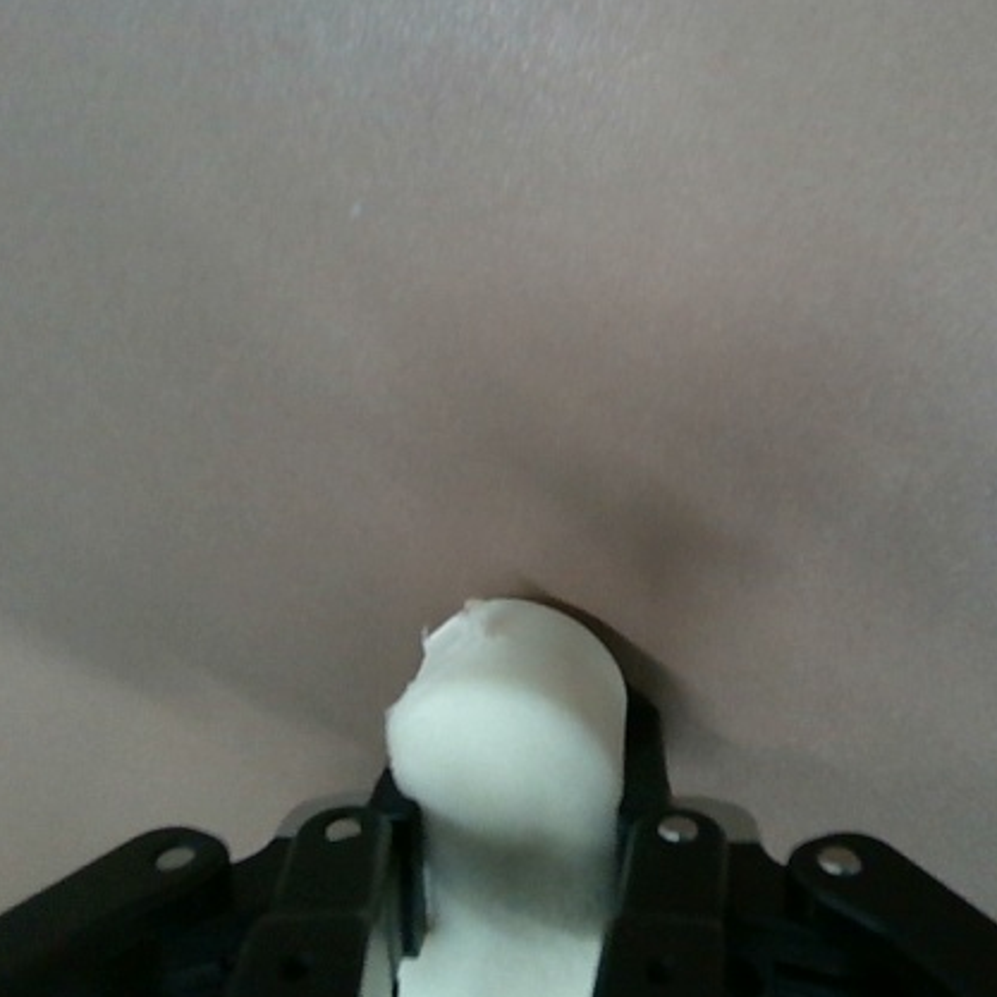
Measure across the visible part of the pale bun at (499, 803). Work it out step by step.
True size ≈ 2.8 cm
Edges: (417, 803), (620, 803)
Size in pixels = 620 − 417 = 203 px
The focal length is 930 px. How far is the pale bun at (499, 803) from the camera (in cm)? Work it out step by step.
Depth = focal length × true size / size in pixels = 930 × 2.8 / 203 = 12.8 cm
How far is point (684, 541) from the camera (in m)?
0.152
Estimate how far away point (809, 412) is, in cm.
14.4
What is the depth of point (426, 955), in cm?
13.0
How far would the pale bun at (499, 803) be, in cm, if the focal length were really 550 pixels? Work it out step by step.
Depth = focal length × true size / size in pixels = 550 × 2.8 / 203 = 7.6 cm
